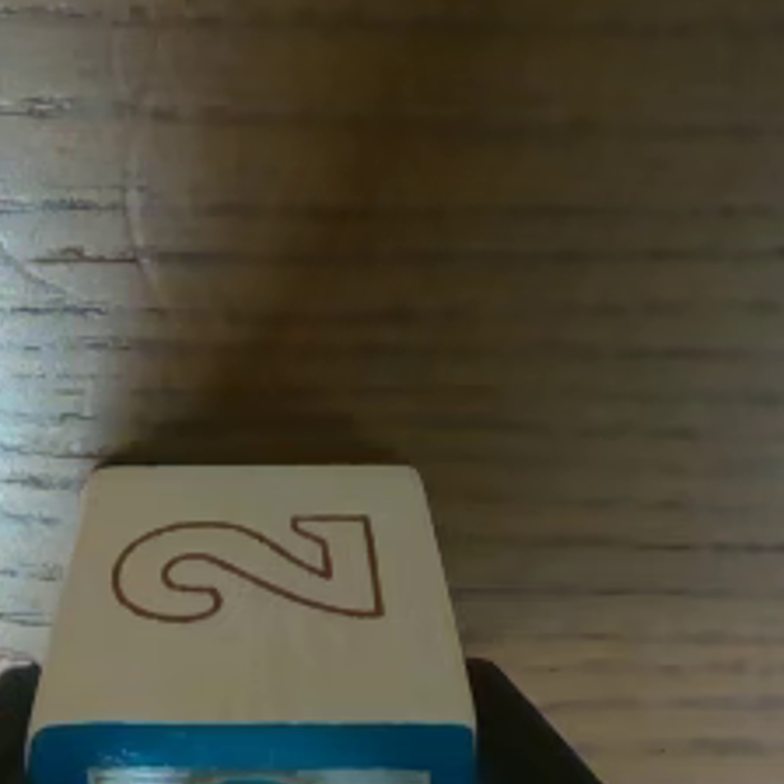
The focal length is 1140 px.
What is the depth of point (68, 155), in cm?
8.7
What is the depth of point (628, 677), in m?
0.110
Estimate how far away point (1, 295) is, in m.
0.092
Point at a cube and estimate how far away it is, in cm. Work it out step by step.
Pixel: (253, 712)
Edge pixels: (33, 719), (470, 719)
Apparent size = 470 - 33 = 437 px
Actual size ≈ 2.8 cm
Depth = focal length × actual size / apparent size = 1140 × 2.8 / 437 = 7.3 cm
